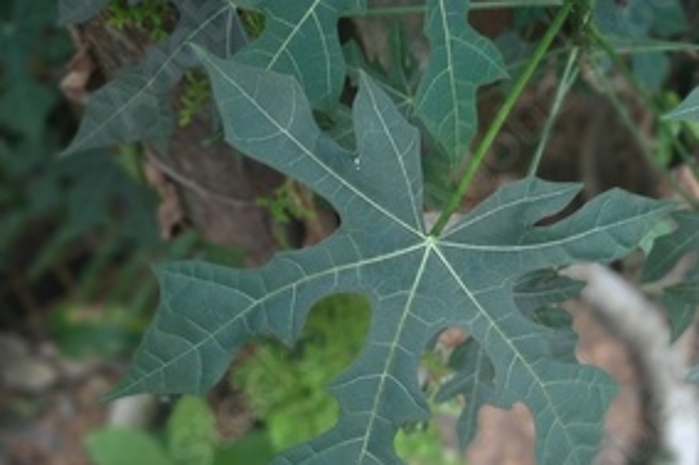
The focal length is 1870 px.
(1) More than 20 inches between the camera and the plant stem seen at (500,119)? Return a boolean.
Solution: True
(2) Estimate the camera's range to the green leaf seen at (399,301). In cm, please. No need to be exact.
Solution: 85 centimetres.
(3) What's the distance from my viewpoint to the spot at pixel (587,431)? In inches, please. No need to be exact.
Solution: 33 inches.
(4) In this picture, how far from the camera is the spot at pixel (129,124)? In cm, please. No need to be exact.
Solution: 94 centimetres.
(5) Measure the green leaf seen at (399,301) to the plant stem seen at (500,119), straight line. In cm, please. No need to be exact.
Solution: 10 centimetres.
